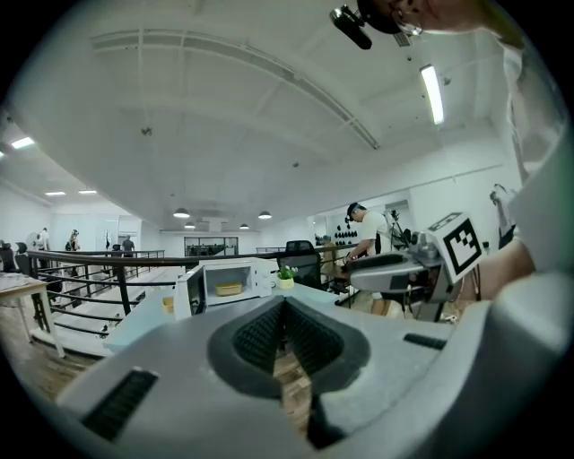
In this image, the depth of the spot at pixel [308, 104] is roughly 1.95 metres.
Of the spot at pixel [259, 185] and the spot at pixel [239, 198], the one in front from the camera's view is the spot at pixel [259, 185].
The camera is separated from the spot at pixel [182, 225] by 5.98 metres.
In the real scene, the spot at pixel [341, 145] and the spot at pixel [259, 185] are separated by 3.17 metres, point to point.
The camera sees the spot at pixel [279, 169] at a depth of 4.20 metres.
The photo places the spot at pixel [210, 183] at a depth of 4.33 metres.
The distance between the lens and the spot at pixel [341, 145] is 3.11 metres.
